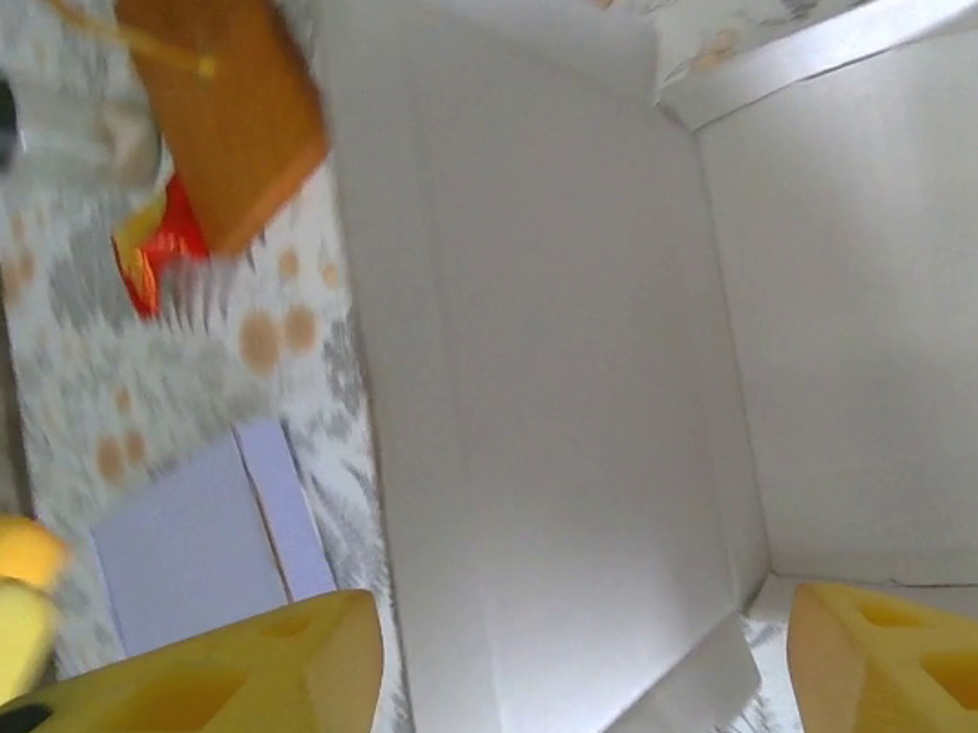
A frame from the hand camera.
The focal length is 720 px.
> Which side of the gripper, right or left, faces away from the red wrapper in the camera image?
right
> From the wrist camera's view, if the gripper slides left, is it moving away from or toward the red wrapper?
toward
